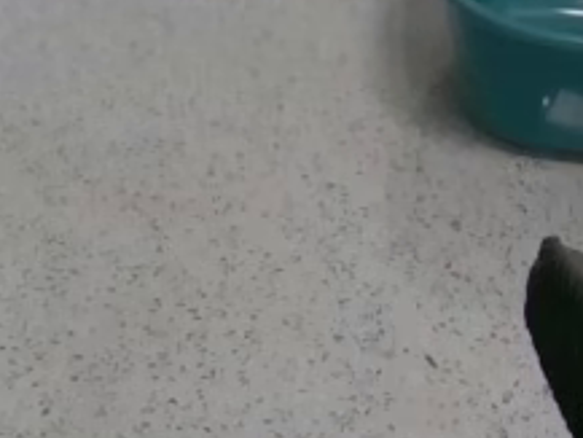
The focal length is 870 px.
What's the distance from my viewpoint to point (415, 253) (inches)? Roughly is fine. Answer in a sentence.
From the viewpoint of this photo, point (415, 253) is 16 in away.
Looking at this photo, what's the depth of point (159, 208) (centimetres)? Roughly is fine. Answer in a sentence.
The camera is separated from point (159, 208) by 43 cm.
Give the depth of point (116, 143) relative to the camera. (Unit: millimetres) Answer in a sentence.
The range from the camera to point (116, 143) is 466 mm.
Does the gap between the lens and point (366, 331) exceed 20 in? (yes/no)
No
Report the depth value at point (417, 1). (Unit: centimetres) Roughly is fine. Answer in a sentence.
Along the camera's viewing axis, point (417, 1) is 62 cm out.
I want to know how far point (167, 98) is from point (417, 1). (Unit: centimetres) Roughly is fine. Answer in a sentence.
The straight-line distance between point (167, 98) and point (417, 1) is 20 cm.
